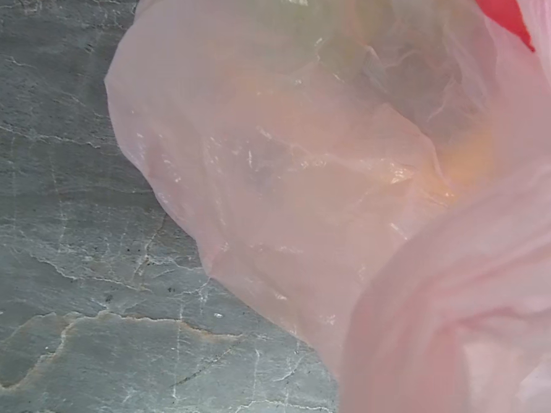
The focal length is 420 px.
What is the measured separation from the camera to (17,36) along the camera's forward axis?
24.6cm

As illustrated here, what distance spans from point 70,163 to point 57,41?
2.35 inches

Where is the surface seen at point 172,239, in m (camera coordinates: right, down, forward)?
(-0.051, 0.017, 0.239)

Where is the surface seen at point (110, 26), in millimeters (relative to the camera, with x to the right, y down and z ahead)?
(-83, -89, 249)

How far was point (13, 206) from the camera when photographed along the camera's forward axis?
0.778ft

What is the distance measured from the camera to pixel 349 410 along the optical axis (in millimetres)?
105

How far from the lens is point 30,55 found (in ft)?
0.81

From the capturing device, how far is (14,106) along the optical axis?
0.795 feet

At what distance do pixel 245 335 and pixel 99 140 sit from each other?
121 millimetres

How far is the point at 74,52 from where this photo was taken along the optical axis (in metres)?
0.25

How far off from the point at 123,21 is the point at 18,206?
10.3 cm

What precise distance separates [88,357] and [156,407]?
4.0cm

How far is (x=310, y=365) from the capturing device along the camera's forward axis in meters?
0.23

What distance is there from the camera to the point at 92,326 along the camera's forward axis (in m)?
0.23

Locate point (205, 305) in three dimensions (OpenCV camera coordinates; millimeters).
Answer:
(-34, 49, 235)

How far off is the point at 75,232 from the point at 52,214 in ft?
0.04

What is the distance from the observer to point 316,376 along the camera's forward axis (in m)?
0.23
